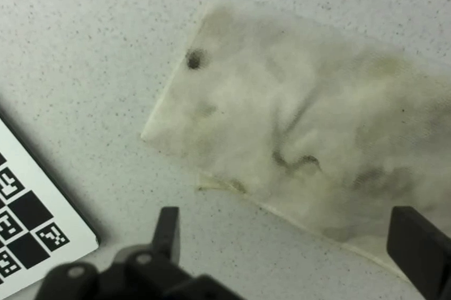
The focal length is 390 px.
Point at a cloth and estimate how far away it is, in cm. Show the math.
Location: (329, 125)
Opposite edges: (319, 233), (387, 45)
Size in the image = sqrt((387 - 319)^2 + (233 - 45)^2) = 200 px
True size ≈ 16.5 cm
Distance from the camera = focal length * true size / size in the image = 390 * 16.5 / 200 = 32.2 cm
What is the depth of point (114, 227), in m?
0.367
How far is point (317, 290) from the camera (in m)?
0.379
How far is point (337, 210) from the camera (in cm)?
34.0
